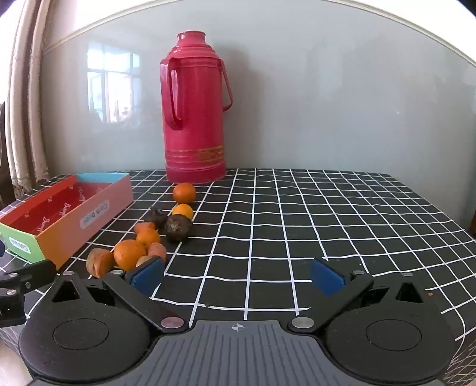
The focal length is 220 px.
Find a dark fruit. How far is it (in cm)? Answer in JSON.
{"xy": [177, 228], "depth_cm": 28.2}
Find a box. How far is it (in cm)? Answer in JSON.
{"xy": [68, 201], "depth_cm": 38.9}
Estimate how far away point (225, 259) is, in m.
0.256
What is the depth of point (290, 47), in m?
0.475
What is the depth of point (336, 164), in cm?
58.7
